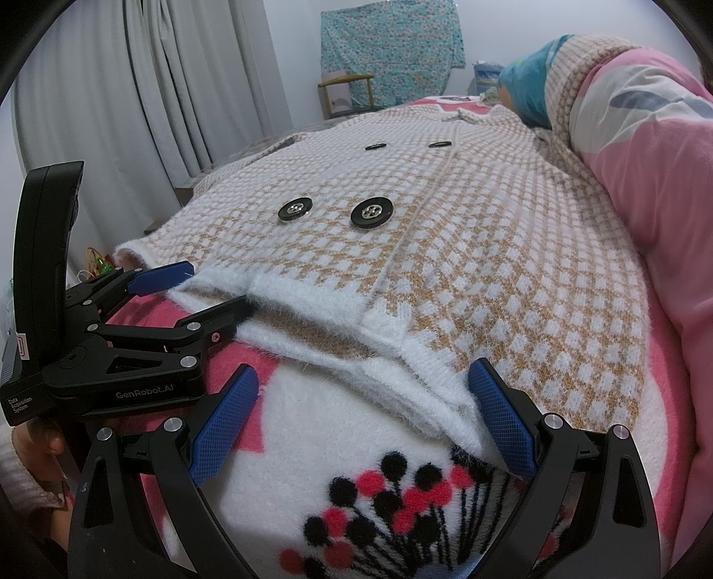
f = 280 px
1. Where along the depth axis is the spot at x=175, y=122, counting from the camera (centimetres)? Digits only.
119.6
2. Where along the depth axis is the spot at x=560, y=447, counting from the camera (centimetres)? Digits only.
5.2
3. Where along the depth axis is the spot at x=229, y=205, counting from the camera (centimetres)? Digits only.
24.1
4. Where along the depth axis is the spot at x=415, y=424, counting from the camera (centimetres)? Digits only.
9.7
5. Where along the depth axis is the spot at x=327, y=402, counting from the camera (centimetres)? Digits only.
11.0
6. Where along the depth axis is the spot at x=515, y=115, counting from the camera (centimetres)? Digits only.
39.3
